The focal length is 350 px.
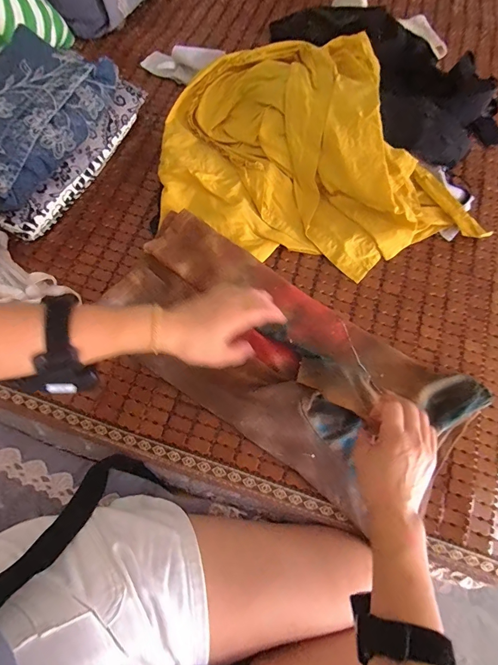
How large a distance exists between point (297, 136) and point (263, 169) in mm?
74

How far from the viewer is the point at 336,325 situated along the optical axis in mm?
497

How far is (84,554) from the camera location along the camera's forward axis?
36.3 cm

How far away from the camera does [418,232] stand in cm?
55.9

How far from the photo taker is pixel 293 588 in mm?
389

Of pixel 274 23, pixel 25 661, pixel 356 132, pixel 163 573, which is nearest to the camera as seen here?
pixel 25 661

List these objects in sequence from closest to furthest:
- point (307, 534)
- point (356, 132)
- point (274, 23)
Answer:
point (307, 534) → point (356, 132) → point (274, 23)

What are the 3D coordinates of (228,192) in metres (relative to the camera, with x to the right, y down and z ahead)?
(-0.033, -0.227, 0.565)

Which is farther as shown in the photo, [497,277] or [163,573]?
[497,277]

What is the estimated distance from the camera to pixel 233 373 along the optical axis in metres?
0.470

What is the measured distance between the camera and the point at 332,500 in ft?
1.398

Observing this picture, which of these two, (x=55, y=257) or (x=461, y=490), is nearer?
(x=461, y=490)

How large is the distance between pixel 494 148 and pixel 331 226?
0.379 m

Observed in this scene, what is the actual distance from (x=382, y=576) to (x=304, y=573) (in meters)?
0.116

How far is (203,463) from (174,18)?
92.6 centimetres

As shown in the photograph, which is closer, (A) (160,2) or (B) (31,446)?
(B) (31,446)

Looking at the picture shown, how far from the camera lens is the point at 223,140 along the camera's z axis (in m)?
0.606

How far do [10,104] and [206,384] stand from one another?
0.449 metres

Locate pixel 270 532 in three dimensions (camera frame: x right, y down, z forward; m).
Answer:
(0.026, 0.239, 0.422)

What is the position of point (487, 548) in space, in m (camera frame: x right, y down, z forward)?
(0.292, 0.263, 0.428)

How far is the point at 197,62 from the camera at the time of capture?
2.230ft

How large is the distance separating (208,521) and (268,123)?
602 millimetres

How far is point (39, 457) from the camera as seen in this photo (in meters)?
0.474
